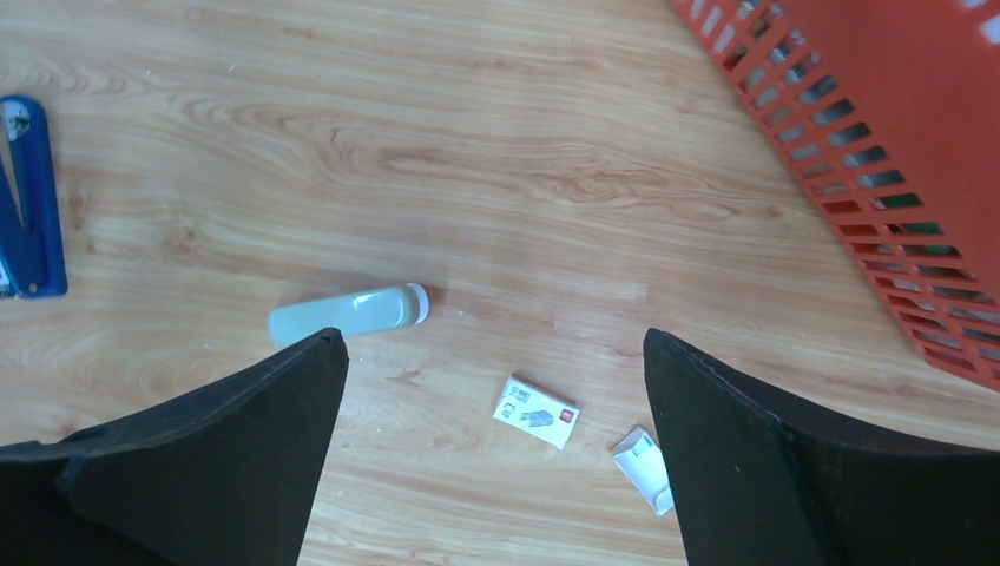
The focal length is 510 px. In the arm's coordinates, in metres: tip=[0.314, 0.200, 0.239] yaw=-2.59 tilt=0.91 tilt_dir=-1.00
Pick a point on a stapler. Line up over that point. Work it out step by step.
Stapler: at (32, 264)
Spot straight below the gripper: (498, 313)
Offset right in the image ≈ -0.336 m
Offset up in the image ≈ 0.039 m
Image right, in the arm's axes = (cos(yaw), sin(yaw)) = (cos(-2.59), sin(-2.59)) = (-0.852, -0.524)
Image up, in the arm's axes = (-sin(yaw), cos(yaw)) = (0.524, -0.852)
Move = offset right * image right + offset up * image up = -0.336 * (-0.852, -0.524) + 0.039 * (0.524, -0.852) = (0.307, 0.143) m
New position = tip + move = (0.314, 0.200) + (0.307, 0.143) = (0.621, 0.343) m
Length of the move = sqrt(0.307^2 + 0.143^2) = 0.339 m
Lined up already (within 0.02 m)? 0.339 >= 0.02, so no
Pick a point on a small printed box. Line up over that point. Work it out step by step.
Small printed box: at (532, 412)
Spot straight below the gripper: (498, 313)
Offset right in the image ≈ 0.024 m
Offset up in the image ≈ -0.068 m
Image right, in the arm's axes = (cos(yaw), sin(yaw)) = (cos(-2.59), sin(-2.59)) = (-0.852, -0.524)
Image up, in the arm's axes = (-sin(yaw), cos(yaw)) = (0.524, -0.852)
Move = offset right * image right + offset up * image up = 0.024 * (-0.852, -0.524) + (-0.068) * (0.524, -0.852) = (-0.056, 0.045) m
New position = tip + move = (0.314, 0.200) + (-0.056, 0.045) = (0.258, 0.245) m
Length of the move = sqrt((-0.056)^2 + 0.045^2) = 0.072 m
Lined up already (within 0.02 m)? 0.072 >= 0.02, so no
